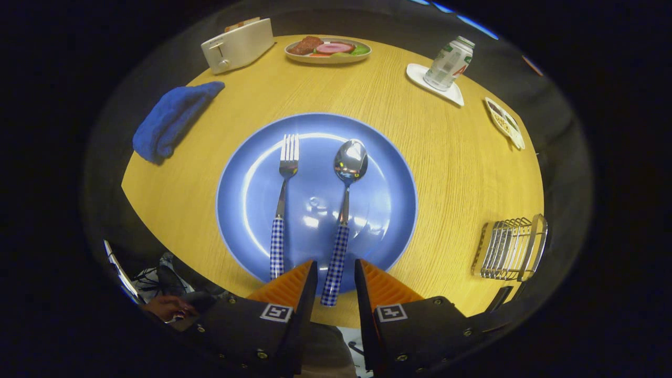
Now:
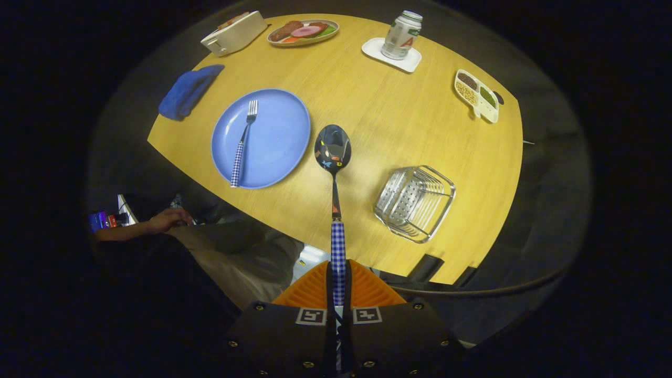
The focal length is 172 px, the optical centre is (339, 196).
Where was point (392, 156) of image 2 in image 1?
[481, 210]
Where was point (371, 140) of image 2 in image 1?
[464, 194]
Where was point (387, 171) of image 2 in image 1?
[480, 227]
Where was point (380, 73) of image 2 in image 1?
[438, 107]
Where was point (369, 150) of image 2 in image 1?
[462, 210]
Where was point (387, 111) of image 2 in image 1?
[464, 155]
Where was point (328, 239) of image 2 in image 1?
hidden
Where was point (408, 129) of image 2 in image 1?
[484, 174]
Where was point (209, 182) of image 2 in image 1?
[222, 277]
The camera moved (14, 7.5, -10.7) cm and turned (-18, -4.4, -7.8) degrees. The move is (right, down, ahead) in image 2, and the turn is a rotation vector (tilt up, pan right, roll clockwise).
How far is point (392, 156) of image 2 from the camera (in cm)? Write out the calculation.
In image 1: (481, 210)
Lens distortion: too large to triangulate
Estimated depth ≈ 28.9 cm
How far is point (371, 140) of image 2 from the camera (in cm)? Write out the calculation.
In image 1: (464, 194)
Lens distortion: too large to triangulate
Estimated depth ≈ 28.6 cm
